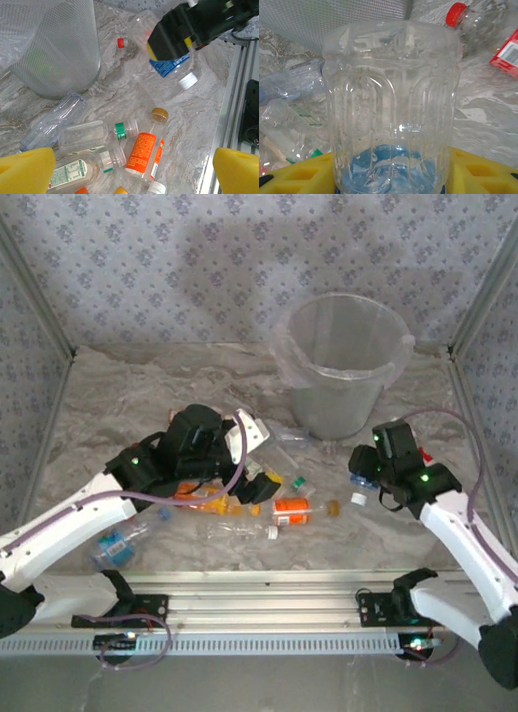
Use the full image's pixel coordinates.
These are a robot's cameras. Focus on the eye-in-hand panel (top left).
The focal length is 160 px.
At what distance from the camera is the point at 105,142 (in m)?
0.32

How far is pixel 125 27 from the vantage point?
1.913 ft

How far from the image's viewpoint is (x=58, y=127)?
1.131 ft

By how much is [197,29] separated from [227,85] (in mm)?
310

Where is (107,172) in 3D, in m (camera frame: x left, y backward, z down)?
(0.050, -0.332, 0.159)

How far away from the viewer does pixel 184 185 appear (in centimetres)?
32.1

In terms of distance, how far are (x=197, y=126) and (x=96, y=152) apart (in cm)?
24.6

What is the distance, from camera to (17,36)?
0.754 feet

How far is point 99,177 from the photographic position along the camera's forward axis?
0.33 meters

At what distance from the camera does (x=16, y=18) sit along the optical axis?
21.0 cm

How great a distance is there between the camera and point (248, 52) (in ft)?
1.73

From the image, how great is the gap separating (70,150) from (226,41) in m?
0.62

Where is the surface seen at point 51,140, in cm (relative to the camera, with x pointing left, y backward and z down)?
(17.0, -33.6, 9.3)

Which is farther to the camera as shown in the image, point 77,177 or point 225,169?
point 77,177

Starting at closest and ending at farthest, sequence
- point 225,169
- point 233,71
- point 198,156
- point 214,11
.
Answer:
1. point 225,169
2. point 214,11
3. point 198,156
4. point 233,71

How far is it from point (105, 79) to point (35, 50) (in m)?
0.21

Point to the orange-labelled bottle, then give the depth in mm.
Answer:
(141, 155), 292 mm

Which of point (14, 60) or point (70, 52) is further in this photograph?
point (70, 52)
